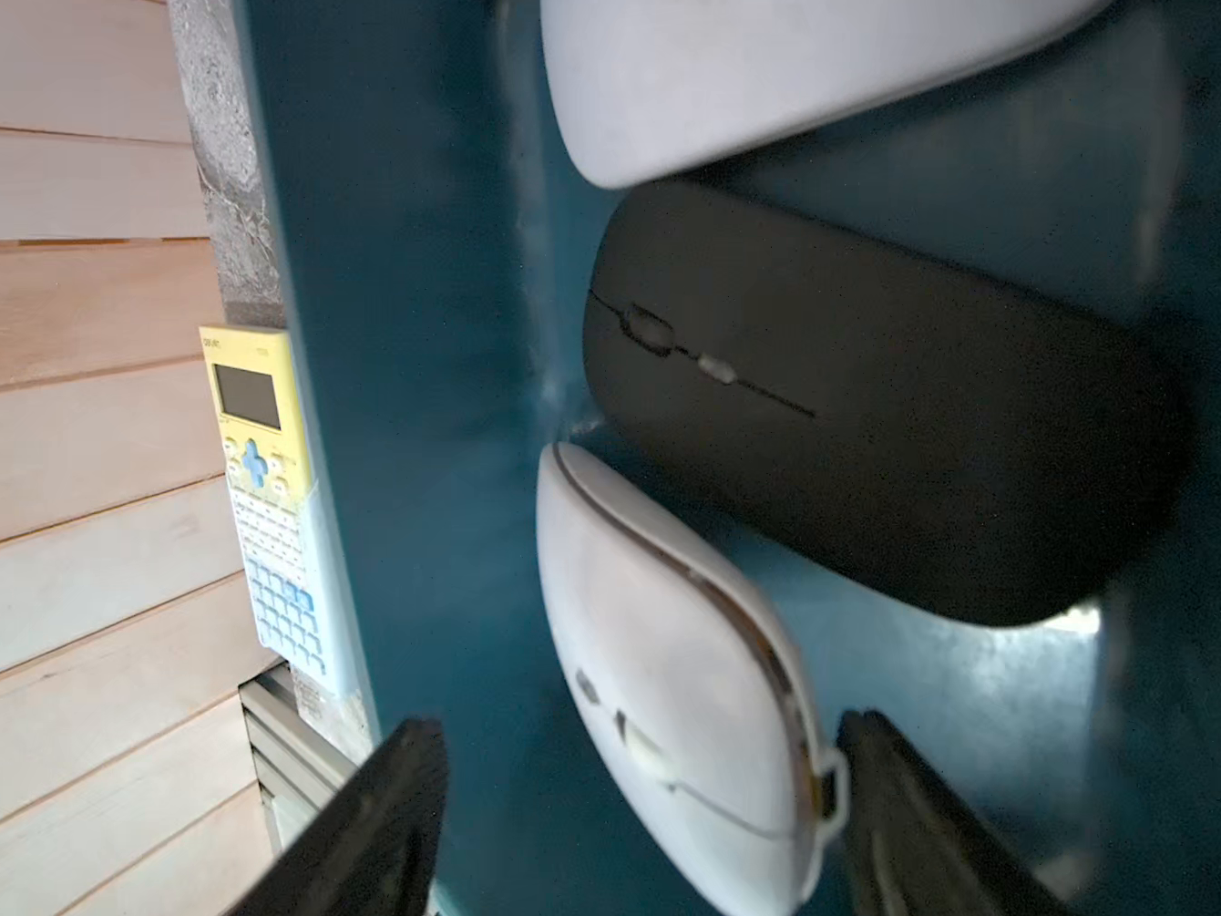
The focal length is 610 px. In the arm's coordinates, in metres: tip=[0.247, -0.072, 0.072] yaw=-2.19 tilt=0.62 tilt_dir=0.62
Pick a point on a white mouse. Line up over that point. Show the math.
White mouse: pixel (671, 681)
Going straight down, the gripper lands at: (675, 691)
Gap right in the image ≈ -0.001 m
Gap up in the image ≈ 0.002 m
Image right, in the arm's axes = (cos(yaw), sin(yaw)) = (cos(-2.19), sin(-2.19)) = (-0.580, -0.814)
Image up, in the arm's axes = (-sin(yaw), cos(yaw)) = (0.814, -0.580)
Move = gap right * image right + gap up * image up = -0.001 * (-0.580, -0.814) + 0.002 * (0.814, -0.580) = (0.002, 0.000) m
Target = tip + move = (0.247, -0.072) + (0.002, 0.000) = (0.249, -0.072) m
Length of the move = sqrt(0.002^2 + 0.000^2) = 0.002 m
Lined up to begin with (within 0.02 m)? 0.002 < 0.02, so yes
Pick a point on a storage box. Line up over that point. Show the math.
Storage box: pixel (397, 209)
Going straight down, the gripper lands at: (675, 691)
Gap right in the image ≈ -0.086 m
Gap up in the image ≈ 0.074 m
Image right, in the arm's axes = (cos(yaw), sin(yaw)) = (cos(-2.19), sin(-2.19)) = (-0.580, -0.814)
Image up, in the arm's axes = (-sin(yaw), cos(yaw)) = (0.814, -0.580)
Move = gap right * image right + gap up * image up = -0.086 * (-0.580, -0.814) + 0.074 * (0.814, -0.580) = (0.110, 0.027) m
Target = tip + move = (0.247, -0.072) + (0.110, 0.027) = (0.357, -0.045) m
Length of the move = sqrt(0.110^2 + 0.027^2) = 0.113 m
Lined up to begin with (within 0.02 m)? 0.113 >= 0.02, so no
